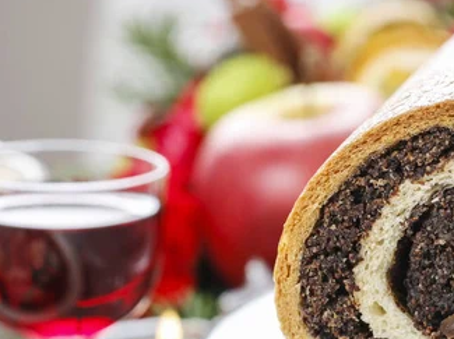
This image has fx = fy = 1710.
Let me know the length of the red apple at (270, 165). Approximately 3.3 in
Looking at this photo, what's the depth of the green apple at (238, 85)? Approximately 29.8 in
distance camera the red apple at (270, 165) Approximately 26.5 in
